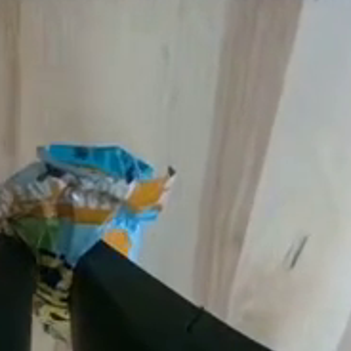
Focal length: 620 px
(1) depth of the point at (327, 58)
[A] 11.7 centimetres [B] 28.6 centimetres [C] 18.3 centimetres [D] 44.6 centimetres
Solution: [C]
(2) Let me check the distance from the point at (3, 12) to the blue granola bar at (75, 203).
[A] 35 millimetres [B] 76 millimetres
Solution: [B]
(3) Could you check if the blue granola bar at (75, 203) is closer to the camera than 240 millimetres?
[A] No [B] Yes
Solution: [B]
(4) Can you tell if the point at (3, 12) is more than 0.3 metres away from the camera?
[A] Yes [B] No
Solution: [B]
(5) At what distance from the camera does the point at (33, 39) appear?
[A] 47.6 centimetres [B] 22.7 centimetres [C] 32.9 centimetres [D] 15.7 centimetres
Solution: [D]
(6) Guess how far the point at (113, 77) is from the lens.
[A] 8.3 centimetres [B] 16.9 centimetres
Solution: [B]
